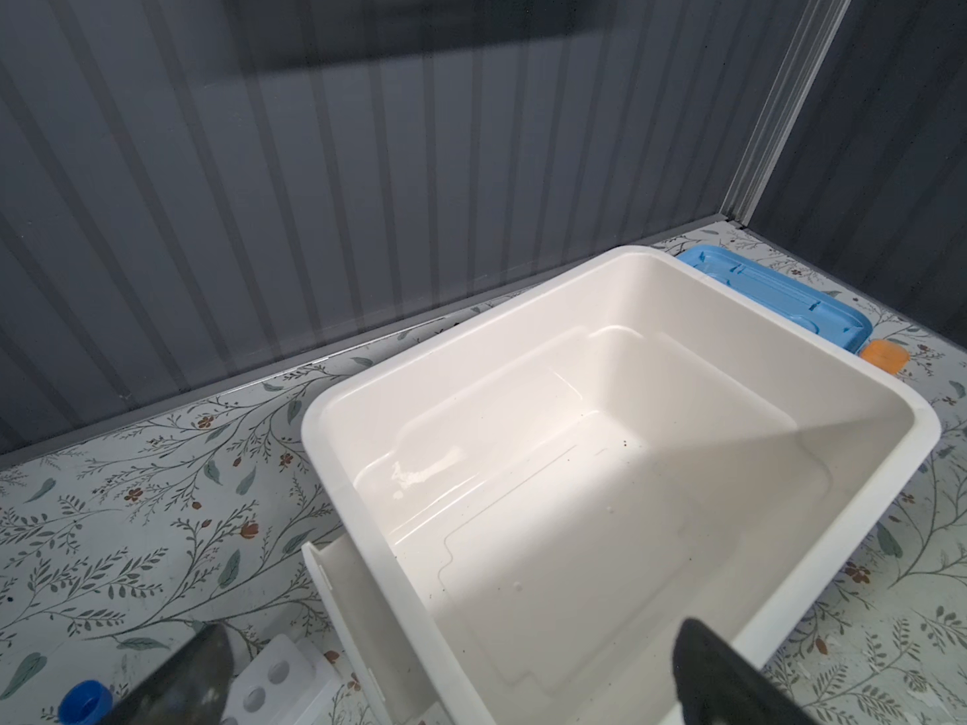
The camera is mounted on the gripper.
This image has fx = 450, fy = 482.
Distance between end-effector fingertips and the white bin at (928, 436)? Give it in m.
0.316m
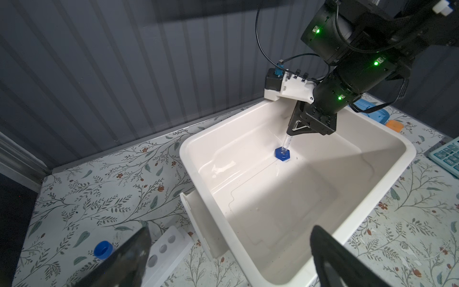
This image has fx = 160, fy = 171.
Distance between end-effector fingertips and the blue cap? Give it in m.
0.178m
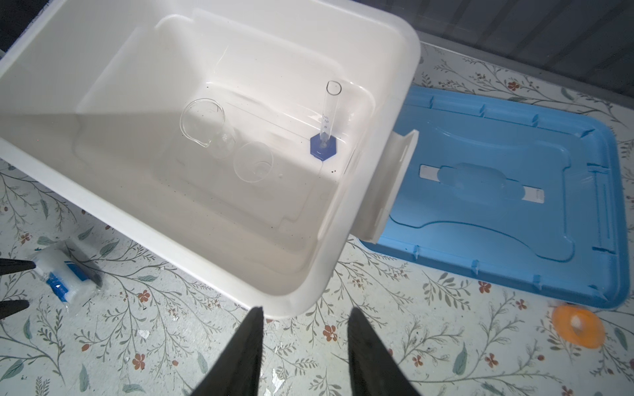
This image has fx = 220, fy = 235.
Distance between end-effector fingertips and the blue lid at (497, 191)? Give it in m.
0.347m
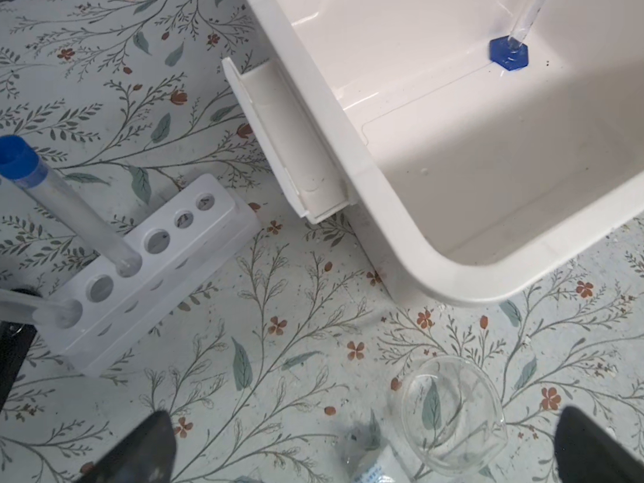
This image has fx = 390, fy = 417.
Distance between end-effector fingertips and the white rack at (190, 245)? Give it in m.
0.217m
